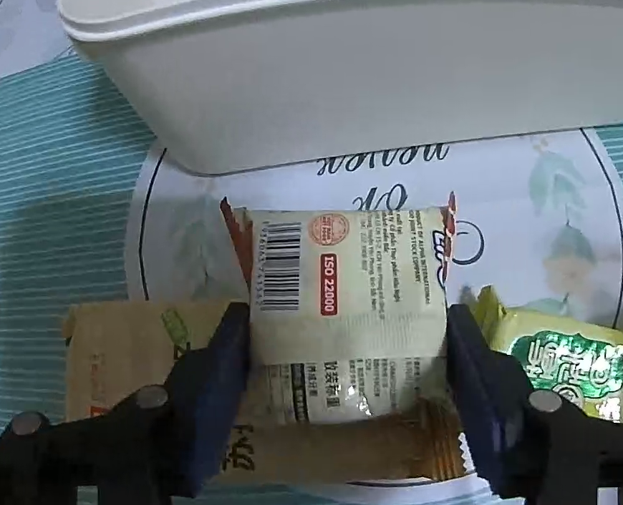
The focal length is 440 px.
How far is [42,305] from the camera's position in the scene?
0.152 metres

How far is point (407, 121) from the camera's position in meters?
0.140

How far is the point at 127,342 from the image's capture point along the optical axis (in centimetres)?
13.1

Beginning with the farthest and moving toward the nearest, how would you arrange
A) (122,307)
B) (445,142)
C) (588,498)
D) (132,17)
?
1. (445,142)
2. (122,307)
3. (132,17)
4. (588,498)

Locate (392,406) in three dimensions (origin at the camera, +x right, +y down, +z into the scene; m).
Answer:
(0.020, 0.039, 0.106)

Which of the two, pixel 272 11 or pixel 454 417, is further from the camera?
pixel 454 417

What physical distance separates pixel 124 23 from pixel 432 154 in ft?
0.396

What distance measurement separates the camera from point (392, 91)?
0.121 meters

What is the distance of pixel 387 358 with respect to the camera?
0.350 ft

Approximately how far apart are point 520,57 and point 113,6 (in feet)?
0.414

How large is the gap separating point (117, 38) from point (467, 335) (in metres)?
0.108

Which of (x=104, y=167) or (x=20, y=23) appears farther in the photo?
(x=20, y=23)

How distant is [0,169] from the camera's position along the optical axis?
6.88 inches

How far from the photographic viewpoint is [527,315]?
0.123 meters

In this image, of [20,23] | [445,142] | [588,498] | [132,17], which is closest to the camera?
[588,498]

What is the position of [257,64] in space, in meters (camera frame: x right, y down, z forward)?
(-0.014, -0.046, 0.101)

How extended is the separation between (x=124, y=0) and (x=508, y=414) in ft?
0.527

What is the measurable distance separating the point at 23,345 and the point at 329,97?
0.487ft

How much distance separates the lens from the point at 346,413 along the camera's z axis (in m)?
0.105

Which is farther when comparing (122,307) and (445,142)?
(445,142)

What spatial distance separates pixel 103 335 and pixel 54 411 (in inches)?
1.72

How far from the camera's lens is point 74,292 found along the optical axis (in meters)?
0.153

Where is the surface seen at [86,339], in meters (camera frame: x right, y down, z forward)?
(-0.076, 0.031, 0.133)
